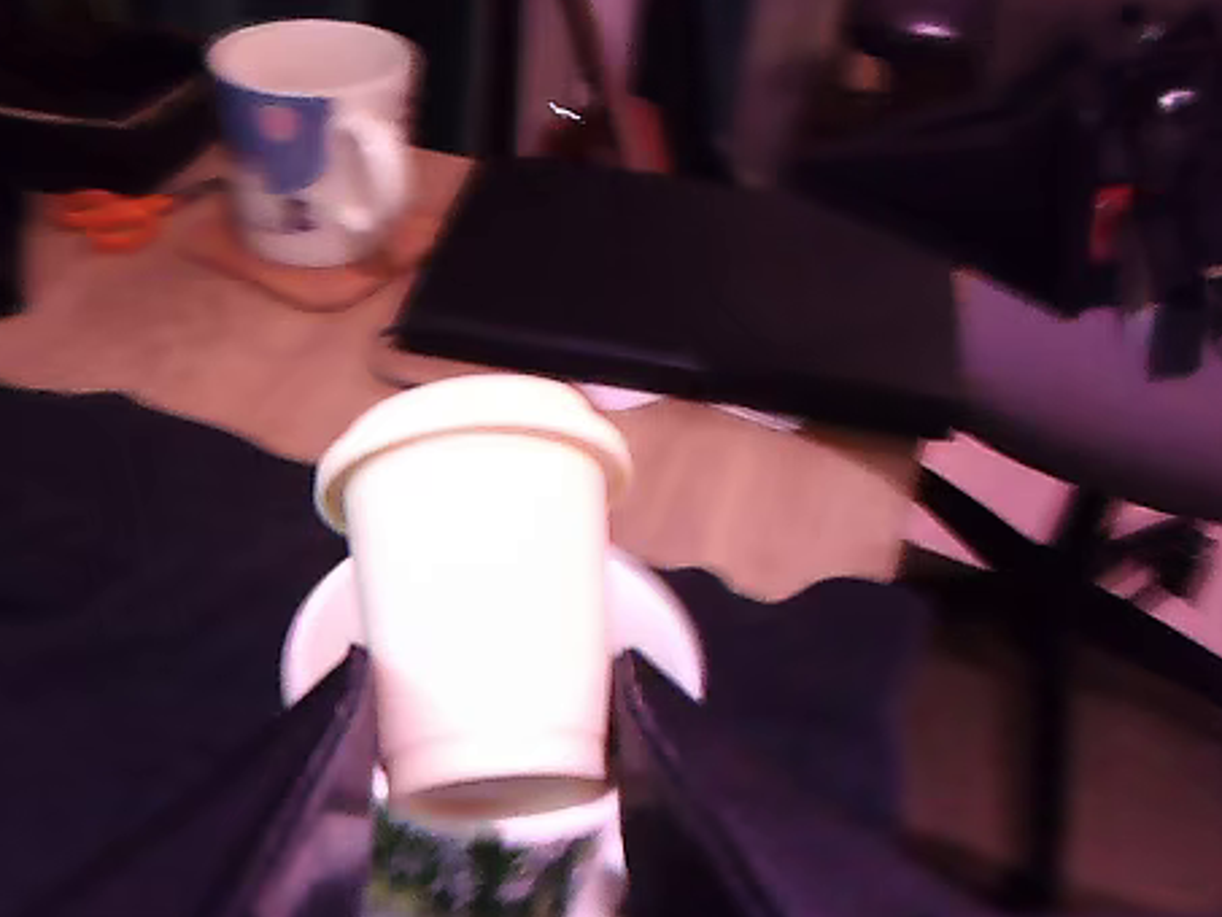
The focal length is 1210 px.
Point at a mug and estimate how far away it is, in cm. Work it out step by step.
Position in the image: (289, 173)
Opposite edges: (311, 20), (311, 265)
Size in the image = 265 − 20 = 245 px
Actual size ≈ 10.5 cm
Distance = focal length × actual size / size in the image = 1210 × 10.5 / 245 = 51.9 cm
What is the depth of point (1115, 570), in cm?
139.0
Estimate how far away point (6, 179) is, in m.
0.549
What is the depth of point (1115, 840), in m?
1.190
